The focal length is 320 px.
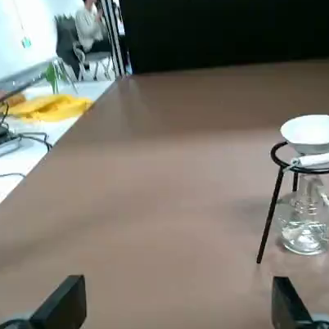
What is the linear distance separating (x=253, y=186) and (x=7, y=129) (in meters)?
0.655

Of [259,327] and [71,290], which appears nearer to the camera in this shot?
[71,290]

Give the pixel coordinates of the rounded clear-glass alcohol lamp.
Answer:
(308,222)

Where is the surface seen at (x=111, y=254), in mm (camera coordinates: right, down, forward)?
(-67, 116, 413)

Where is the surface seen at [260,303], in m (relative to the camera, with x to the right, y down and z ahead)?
(0.099, 0.143, 0.312)

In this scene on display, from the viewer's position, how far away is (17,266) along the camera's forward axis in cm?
42.0

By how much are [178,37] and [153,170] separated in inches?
37.10

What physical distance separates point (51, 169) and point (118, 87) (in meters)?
0.677

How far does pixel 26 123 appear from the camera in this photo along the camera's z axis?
38.04 inches

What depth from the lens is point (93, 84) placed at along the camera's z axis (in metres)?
1.372

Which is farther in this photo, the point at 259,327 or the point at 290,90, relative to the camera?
the point at 290,90

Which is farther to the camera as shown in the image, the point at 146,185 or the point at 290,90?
the point at 290,90

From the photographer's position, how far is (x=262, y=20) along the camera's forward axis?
4.251ft

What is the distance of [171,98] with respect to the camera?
1028 mm

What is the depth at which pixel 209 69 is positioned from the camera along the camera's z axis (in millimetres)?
1389

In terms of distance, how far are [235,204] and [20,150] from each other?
21.92 inches

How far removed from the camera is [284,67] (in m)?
1.259

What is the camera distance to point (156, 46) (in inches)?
54.83
